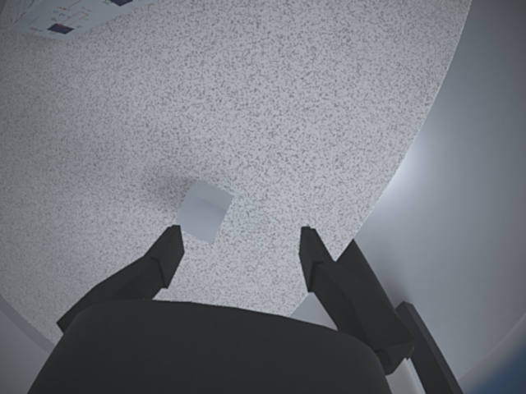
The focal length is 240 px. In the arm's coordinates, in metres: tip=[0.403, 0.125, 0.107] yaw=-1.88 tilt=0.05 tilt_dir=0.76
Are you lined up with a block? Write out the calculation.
Block: pixel (204, 211)
Where the gripper would land: (249, 202)
Gap right in the picture ≈ -0.027 m
Gap up in the picture ≈ 0.004 m
Picture right, in the arm's axes = (cos(yaw), sin(yaw)) = (cos(-1.88), sin(-1.88)) = (-0.304, -0.953)
Picture up, in the arm's axes = (-sin(yaw), cos(yaw)) = (0.953, -0.304)
Move = gap right × picture right + gap up × picture up = -0.027 × (-0.304, -0.953) + 0.004 × (0.953, -0.304) = (0.012, 0.025) m
New position = tip + move = (0.403, 0.125) + (0.012, 0.025) = (0.415, 0.150) m
Distance to move = √(0.012² + 0.025²) = 0.028 m
Lined up (within 0.02 m)? 0.028 ≥ 0.02, so no
